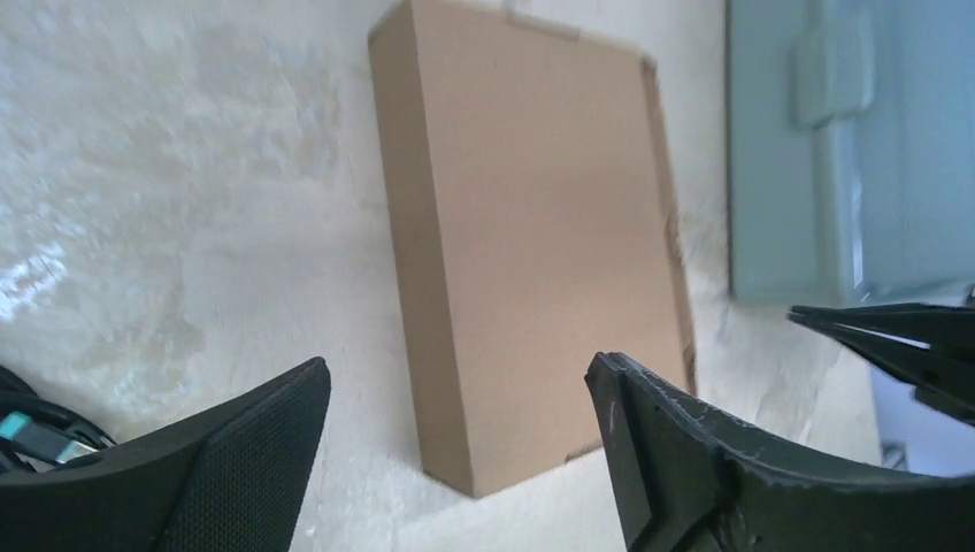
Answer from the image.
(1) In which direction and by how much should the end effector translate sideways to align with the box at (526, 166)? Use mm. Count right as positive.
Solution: 26
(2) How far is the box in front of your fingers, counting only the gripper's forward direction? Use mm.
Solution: 154
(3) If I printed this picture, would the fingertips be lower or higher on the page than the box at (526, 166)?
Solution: lower
